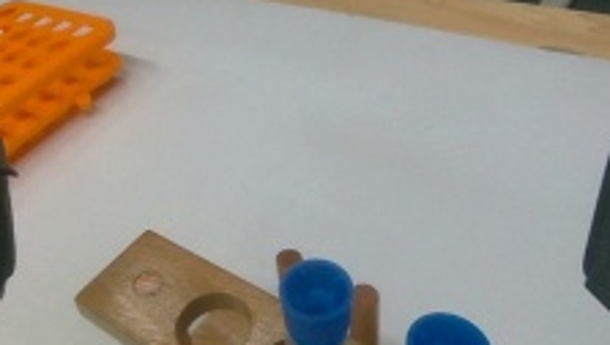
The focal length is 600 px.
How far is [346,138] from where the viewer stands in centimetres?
36.8

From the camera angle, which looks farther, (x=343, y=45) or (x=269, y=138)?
(x=343, y=45)

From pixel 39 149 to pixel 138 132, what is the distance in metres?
0.068

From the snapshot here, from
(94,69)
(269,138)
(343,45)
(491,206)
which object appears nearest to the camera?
(491,206)

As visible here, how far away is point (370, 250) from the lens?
0.303 metres

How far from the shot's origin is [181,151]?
370 mm

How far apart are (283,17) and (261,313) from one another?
0.351 metres

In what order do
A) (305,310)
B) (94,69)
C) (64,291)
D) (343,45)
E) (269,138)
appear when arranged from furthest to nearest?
(343,45) > (94,69) > (269,138) > (64,291) > (305,310)

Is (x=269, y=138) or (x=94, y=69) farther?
(x=94, y=69)

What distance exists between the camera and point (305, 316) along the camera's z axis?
0.129 metres

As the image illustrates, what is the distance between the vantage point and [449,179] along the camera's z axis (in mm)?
335

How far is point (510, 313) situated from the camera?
0.894 feet

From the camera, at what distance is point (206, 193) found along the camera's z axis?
1.118 ft

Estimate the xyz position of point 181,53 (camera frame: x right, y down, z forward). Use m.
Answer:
(-0.098, -0.094, 0.459)

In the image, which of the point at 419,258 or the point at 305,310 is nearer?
the point at 305,310

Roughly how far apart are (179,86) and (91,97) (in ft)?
0.219

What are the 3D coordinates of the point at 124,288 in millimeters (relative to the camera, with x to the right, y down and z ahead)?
(-58, 37, 188)

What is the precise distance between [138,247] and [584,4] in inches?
69.22

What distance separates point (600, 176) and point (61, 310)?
283 mm

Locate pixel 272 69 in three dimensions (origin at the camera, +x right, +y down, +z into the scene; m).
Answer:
(-0.025, -0.075, 0.430)

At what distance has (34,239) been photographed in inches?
12.75

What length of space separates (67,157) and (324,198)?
17.2 centimetres

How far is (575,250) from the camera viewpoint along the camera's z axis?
295 mm
